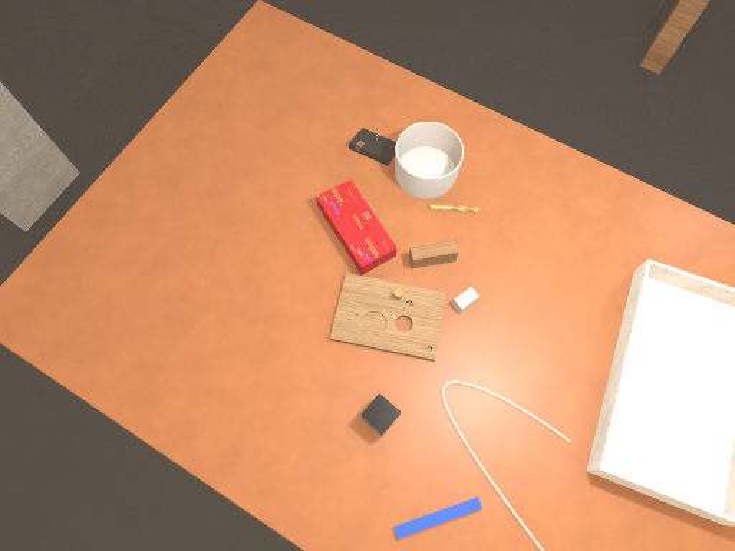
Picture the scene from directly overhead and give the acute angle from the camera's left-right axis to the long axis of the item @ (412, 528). 18 deg
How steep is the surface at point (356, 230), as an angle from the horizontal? 0 deg
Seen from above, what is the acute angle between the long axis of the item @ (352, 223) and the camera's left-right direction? 59 deg
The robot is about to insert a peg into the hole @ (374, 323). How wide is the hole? 5.0cm
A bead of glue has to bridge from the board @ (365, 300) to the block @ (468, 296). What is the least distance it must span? 1.5cm
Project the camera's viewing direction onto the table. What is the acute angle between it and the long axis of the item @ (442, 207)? 87 deg
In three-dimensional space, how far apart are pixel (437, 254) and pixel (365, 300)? 16.7cm
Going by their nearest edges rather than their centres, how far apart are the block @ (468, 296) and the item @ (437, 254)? 7.0cm
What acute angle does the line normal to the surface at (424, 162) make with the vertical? 0 deg
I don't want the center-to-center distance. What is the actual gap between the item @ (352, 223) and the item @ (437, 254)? 2.5cm
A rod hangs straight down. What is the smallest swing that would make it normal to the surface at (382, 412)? 0 deg
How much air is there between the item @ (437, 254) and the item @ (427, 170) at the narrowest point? 12.2cm
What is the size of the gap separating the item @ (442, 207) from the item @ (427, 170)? 1.6cm
